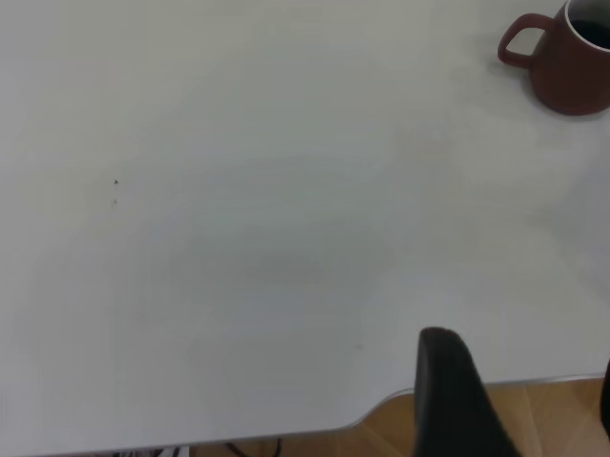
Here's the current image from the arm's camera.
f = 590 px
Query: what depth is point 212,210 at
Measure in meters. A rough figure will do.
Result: 0.54 meters or so.
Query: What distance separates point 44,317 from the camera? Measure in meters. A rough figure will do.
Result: I'd say 0.49 meters.
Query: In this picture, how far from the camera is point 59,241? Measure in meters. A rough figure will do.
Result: 0.52 meters, roughly.
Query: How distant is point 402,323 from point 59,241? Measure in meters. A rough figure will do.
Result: About 0.31 meters apart.
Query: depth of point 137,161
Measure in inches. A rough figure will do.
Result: The depth is 22 inches.
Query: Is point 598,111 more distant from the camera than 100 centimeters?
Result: No
